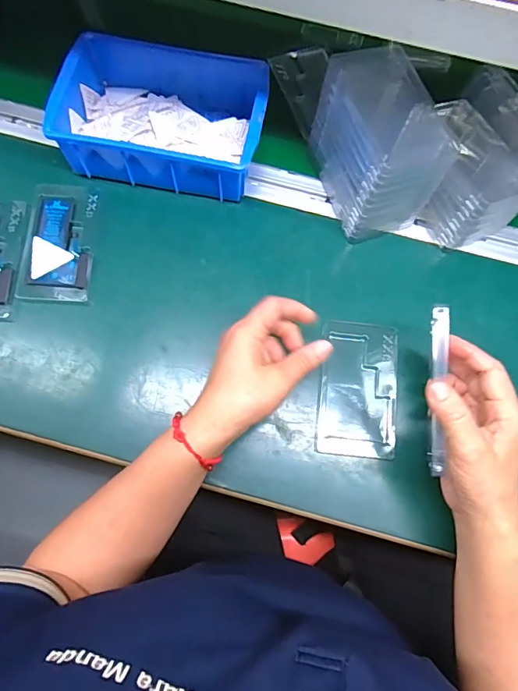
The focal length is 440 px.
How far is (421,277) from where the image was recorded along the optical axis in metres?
0.464

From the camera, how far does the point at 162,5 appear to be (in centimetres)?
80.2

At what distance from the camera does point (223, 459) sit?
407 millimetres

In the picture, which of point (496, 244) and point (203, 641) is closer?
point (203, 641)

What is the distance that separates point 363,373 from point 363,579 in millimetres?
243

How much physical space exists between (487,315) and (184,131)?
1.211ft

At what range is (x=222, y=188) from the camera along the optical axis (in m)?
0.443

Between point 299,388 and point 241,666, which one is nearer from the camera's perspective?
point 241,666

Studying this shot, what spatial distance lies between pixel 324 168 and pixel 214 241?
0.140 metres

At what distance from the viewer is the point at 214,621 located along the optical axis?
0.833ft

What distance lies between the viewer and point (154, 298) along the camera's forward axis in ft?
1.454

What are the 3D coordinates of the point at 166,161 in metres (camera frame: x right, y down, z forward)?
(-0.089, -0.177, 0.427)

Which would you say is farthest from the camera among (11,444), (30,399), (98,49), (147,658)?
(11,444)

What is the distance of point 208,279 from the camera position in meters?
0.449

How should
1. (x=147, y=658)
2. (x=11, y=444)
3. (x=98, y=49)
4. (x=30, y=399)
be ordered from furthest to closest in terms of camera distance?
1. (x=11, y=444)
2. (x=98, y=49)
3. (x=30, y=399)
4. (x=147, y=658)

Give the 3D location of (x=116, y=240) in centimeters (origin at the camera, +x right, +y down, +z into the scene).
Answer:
(-14.6, -10.7, 45.4)

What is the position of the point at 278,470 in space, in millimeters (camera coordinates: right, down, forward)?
(18, 116, 412)

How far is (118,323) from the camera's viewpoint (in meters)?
0.441

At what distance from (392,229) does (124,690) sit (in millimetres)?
439

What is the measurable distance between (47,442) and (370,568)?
923 mm

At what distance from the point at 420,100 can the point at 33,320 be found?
0.420 metres

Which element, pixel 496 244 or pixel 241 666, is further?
pixel 496 244

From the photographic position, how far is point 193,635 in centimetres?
24.0
